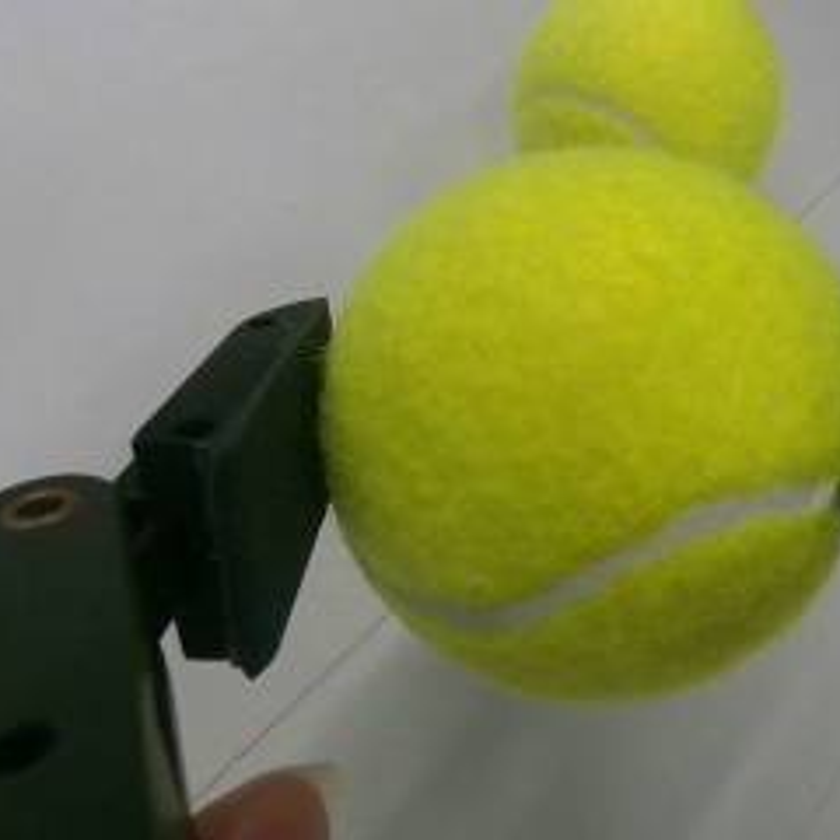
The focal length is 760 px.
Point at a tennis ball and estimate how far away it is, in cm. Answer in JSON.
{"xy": [593, 407], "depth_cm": 7.6}
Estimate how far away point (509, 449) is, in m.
0.078
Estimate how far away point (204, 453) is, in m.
0.073
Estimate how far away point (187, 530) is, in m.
0.077
